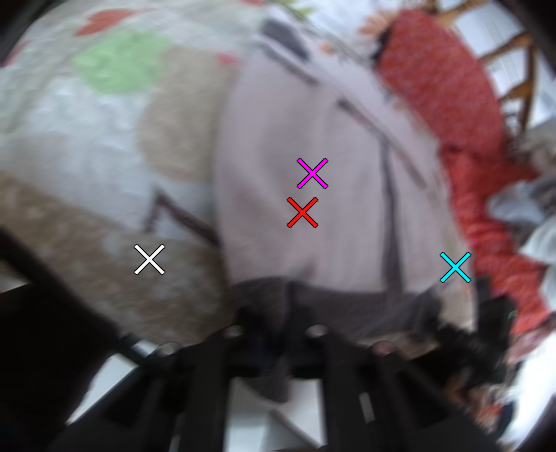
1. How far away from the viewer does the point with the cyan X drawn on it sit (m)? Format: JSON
{"estimate_m": 0.368}
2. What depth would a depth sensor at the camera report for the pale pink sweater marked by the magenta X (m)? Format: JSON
{"estimate_m": 0.152}
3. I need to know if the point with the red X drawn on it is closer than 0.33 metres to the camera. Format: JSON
{"estimate": true}
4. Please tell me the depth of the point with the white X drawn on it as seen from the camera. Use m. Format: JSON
{"estimate_m": 0.099}
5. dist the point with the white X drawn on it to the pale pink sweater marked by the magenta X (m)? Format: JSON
{"estimate_m": 0.123}
